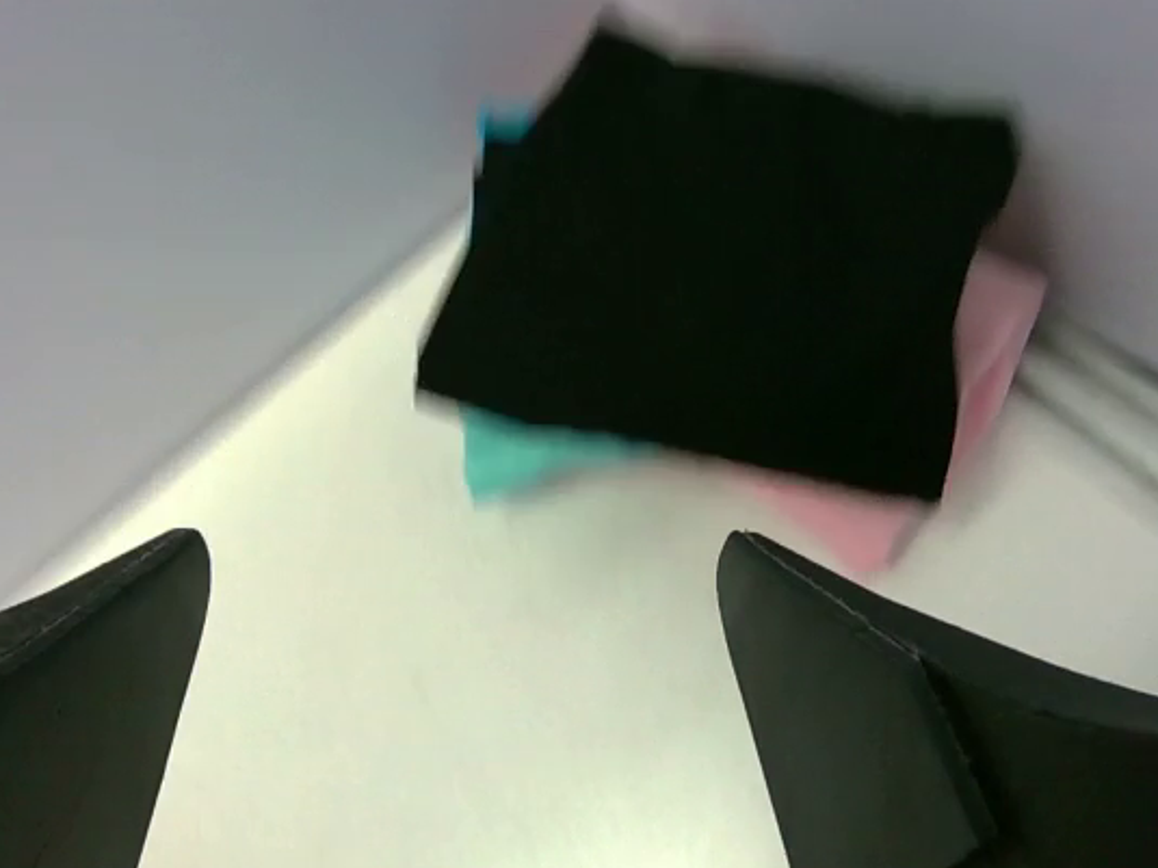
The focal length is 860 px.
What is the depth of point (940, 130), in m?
0.391
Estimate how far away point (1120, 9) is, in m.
0.289
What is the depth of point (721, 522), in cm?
47.5
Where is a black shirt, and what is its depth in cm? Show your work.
Pixel: (728, 282)
Edges: (474, 205), (956, 311)
Span in pixels = √((956 − 474)² + (311 − 205)²) = 494 px
True span ≈ 26.1 cm
Depth = focal length × true span / span in pixels = 860 × 26.1 / 494 = 45.4 cm
